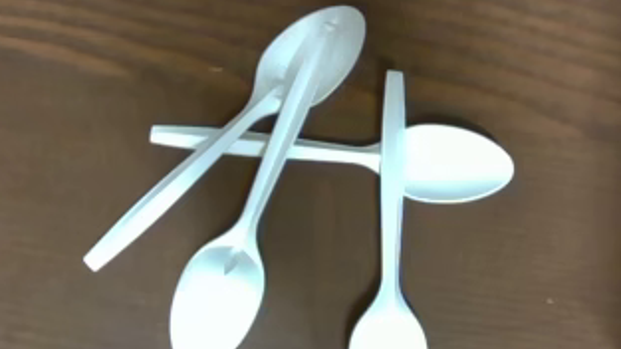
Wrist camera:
What's the depth to pixel column 173, row 292?
292 mm
So how far away from us is pixel column 145, row 106 in this picture?
308 mm
Distance of pixel column 62, row 244 from the lens?
293 mm
how far is it pixel column 584, row 340 to pixel column 30, row 207
264 mm
What's the depth to pixel column 618, row 141?
319 mm
